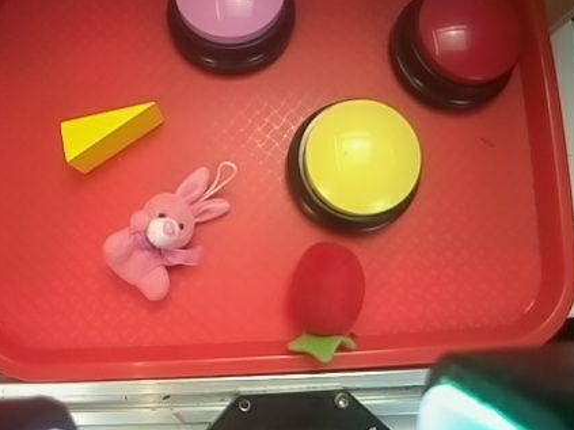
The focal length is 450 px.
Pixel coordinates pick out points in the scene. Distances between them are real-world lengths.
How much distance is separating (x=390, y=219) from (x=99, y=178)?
0.19 metres

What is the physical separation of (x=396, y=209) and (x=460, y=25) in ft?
0.43

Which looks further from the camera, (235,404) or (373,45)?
(373,45)

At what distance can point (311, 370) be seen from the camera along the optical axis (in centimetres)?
27.9

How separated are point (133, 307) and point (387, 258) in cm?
17.0

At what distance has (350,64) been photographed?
1.062 ft

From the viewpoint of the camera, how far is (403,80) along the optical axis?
32.2 cm

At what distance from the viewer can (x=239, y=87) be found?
12.36 inches

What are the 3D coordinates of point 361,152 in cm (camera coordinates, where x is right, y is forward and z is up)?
(4.5, 27.7, 3.7)

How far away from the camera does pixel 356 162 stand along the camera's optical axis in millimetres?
276

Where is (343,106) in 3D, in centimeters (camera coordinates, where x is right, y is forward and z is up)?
(3.5, 28.3, 6.6)

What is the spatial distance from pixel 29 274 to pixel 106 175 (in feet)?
0.27

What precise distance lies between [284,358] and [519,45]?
26.3 centimetres

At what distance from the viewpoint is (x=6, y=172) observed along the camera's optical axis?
291 mm

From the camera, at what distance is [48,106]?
0.30 m

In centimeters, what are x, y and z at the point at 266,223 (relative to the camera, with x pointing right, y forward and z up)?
(-1.3, 29.8, -0.5)

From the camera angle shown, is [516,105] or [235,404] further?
[516,105]

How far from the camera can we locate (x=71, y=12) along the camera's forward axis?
0.32 meters

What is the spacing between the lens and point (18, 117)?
29.8 centimetres

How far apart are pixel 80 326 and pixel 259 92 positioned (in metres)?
0.20

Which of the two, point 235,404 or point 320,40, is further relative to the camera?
point 320,40
